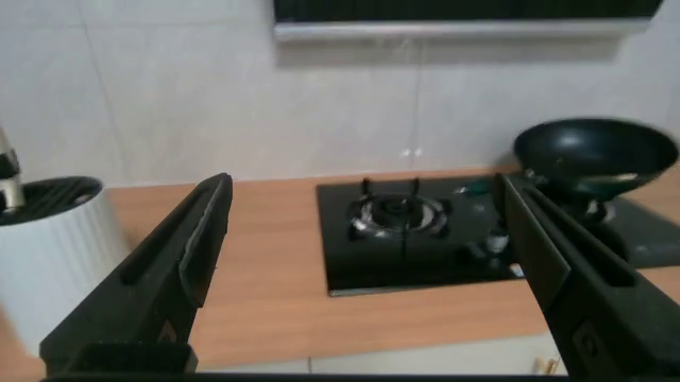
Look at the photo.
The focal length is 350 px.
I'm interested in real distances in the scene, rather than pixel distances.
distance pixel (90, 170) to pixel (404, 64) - 34 inches.
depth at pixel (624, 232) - 25 inches.
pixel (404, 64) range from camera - 35 inches.
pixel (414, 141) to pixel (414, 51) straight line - 9 inches.
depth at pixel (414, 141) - 39 inches.
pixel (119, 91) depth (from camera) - 33 inches.
